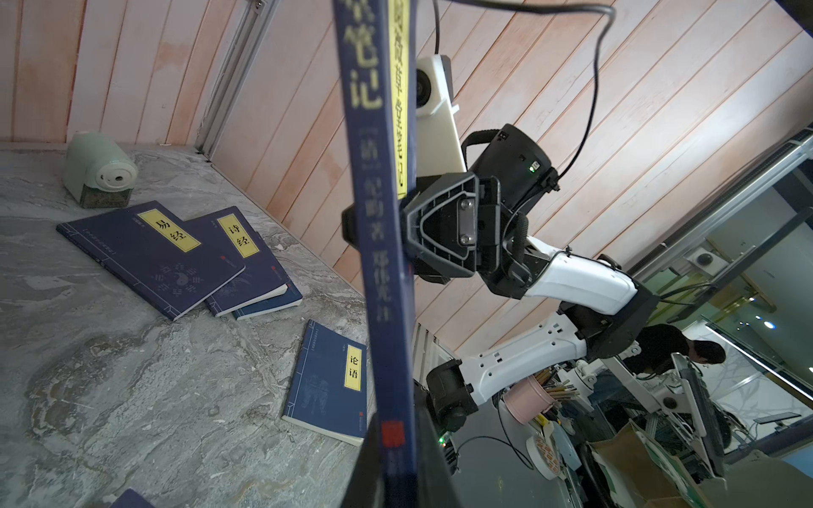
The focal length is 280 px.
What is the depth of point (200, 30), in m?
0.564
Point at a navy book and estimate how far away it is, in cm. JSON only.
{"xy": [170, 263], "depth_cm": 42.1}
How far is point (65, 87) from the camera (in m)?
0.441
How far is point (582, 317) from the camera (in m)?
0.453
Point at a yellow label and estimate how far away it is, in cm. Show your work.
Position in the image: (153, 217)
Edges: (145, 211), (193, 248)
Apparent size = √((193 − 145)² + (248 − 211)²) = 61 px
Physical size ≈ 9.2 cm
Depth = focal length × physical size ÷ apparent size = 280 × 9.2 ÷ 61 = 42.2 cm
